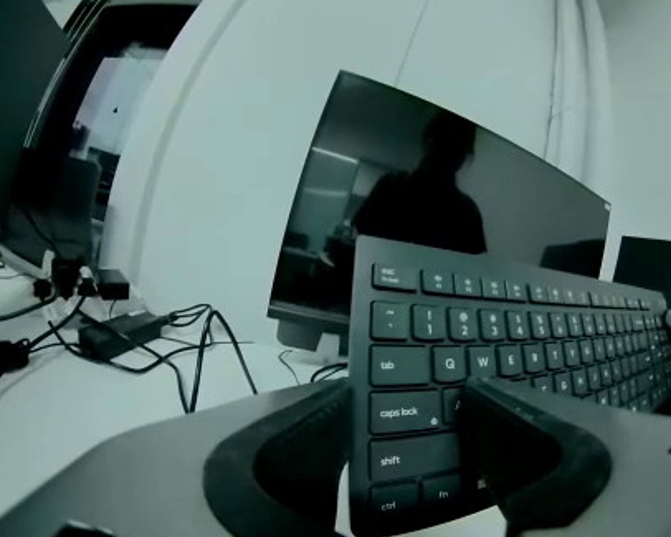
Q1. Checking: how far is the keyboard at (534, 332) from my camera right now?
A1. Approximately 3.5 inches.

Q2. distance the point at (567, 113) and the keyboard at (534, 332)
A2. Somewhere around 32.9 inches.

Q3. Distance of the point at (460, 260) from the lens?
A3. 4.1 inches.

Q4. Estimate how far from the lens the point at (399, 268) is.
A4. Maybe 4.1 inches.

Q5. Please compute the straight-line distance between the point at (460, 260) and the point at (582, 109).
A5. Approximately 44.1 inches.

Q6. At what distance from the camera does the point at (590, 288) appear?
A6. Close to 3.7 inches.

